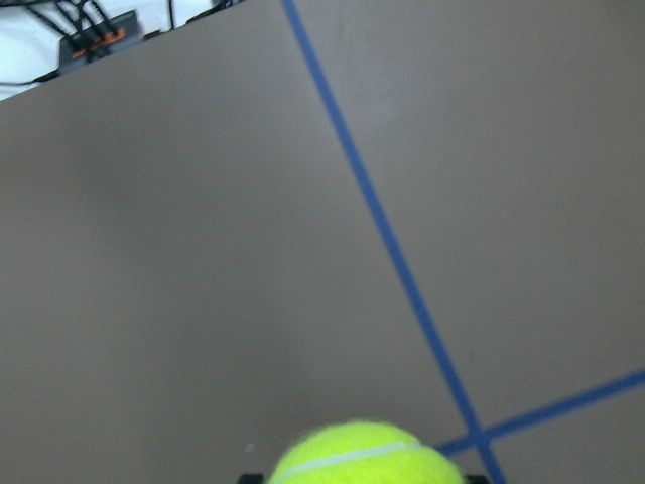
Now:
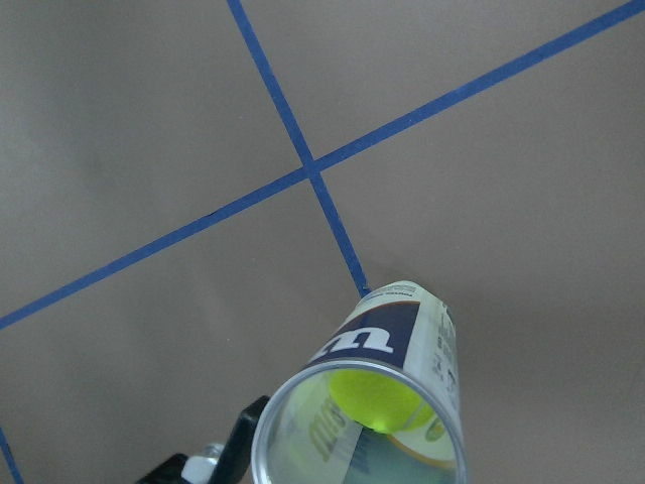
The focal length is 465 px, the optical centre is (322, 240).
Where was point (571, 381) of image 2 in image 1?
out of view
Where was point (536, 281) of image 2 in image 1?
out of view
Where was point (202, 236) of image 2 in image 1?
out of view
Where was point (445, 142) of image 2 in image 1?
out of view
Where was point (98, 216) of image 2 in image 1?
out of view
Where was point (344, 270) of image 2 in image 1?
out of view
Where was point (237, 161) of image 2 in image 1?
out of view
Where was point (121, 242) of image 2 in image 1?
out of view
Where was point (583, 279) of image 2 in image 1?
out of view
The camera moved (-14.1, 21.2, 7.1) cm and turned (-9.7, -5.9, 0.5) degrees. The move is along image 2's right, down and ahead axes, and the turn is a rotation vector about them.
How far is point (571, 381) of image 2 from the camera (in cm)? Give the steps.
In image 1: out of view, so can't triangulate
Depth by eye ≈ 34.0 cm
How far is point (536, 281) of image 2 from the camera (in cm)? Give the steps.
In image 1: out of view, so can't triangulate
Depth by eye ≈ 34.0 cm
